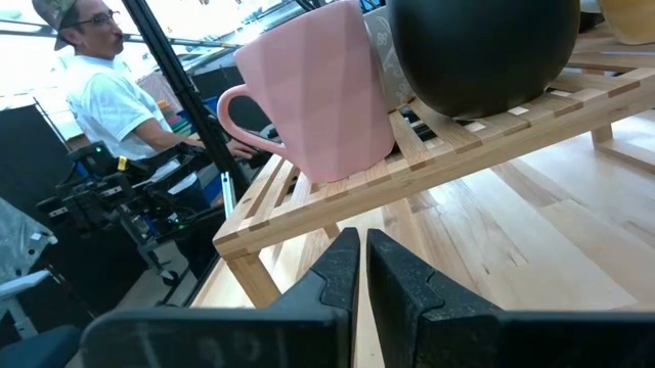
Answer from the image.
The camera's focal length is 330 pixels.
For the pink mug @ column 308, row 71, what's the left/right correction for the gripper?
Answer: Left 2.4 centimeters
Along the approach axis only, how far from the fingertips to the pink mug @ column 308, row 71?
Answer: 11.6 centimeters
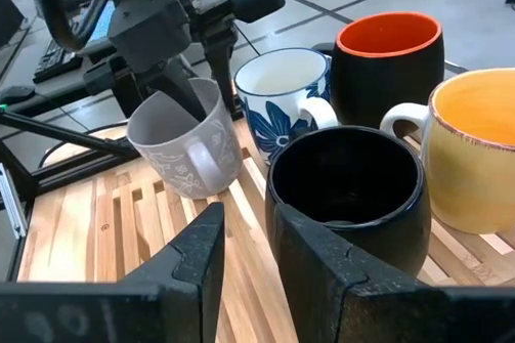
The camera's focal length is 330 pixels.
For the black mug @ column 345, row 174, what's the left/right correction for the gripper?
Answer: Right 8.4 centimeters
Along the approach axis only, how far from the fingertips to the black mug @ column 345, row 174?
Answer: 12.9 centimeters
